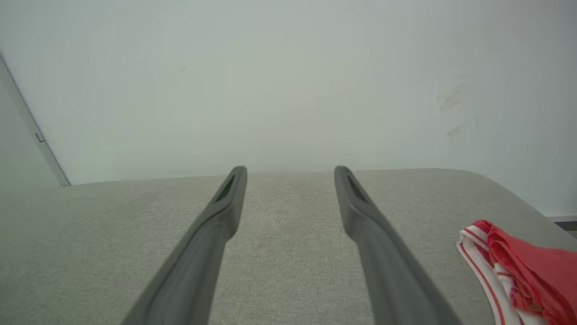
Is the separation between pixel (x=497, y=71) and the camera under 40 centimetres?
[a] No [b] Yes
[a] No
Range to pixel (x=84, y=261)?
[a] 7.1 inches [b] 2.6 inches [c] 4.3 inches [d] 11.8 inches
[d] 11.8 inches
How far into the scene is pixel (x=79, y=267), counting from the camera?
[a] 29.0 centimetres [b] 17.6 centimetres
[a] 29.0 centimetres
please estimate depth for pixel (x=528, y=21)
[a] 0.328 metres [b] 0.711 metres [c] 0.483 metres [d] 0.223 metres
[c] 0.483 metres
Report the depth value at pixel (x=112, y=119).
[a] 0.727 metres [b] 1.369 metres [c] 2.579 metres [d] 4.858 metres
[a] 0.727 metres
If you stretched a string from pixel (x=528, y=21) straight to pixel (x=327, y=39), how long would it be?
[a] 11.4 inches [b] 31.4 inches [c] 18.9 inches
[c] 18.9 inches
